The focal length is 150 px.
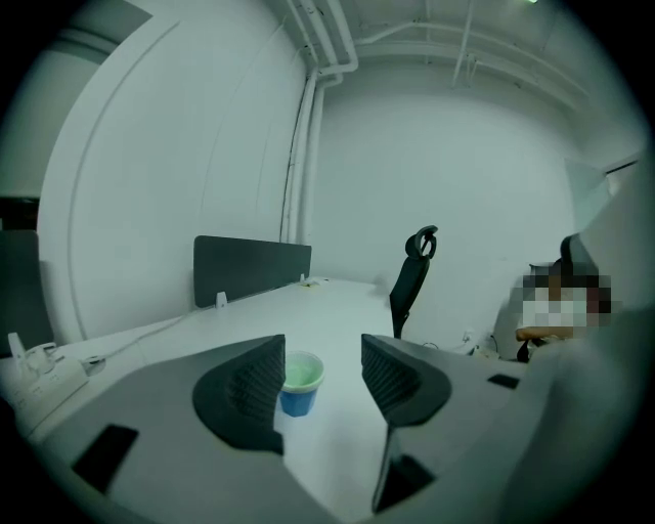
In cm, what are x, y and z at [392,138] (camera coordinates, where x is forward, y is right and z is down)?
(109.0, 57.2, -107.6)

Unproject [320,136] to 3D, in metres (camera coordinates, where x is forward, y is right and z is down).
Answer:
(1.242, -0.060, -1.189)

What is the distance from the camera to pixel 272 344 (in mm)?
80

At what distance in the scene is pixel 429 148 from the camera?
1.012 metres

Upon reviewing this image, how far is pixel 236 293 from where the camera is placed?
554 mm

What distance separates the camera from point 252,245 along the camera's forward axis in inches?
23.69

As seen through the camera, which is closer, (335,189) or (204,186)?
(204,186)

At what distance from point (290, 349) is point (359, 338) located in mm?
195

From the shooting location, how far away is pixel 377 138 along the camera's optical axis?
1124 millimetres

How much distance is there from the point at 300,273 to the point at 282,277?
7.28 inches

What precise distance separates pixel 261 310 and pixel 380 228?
40.33 inches

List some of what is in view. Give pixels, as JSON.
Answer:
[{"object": "cup", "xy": [300, 381]}]

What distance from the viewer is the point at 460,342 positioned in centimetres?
102.2

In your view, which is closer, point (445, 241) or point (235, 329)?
point (235, 329)

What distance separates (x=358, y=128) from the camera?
45.60 inches

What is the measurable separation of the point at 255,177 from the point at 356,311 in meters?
0.821

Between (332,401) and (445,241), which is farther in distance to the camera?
(445,241)

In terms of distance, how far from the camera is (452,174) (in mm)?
977
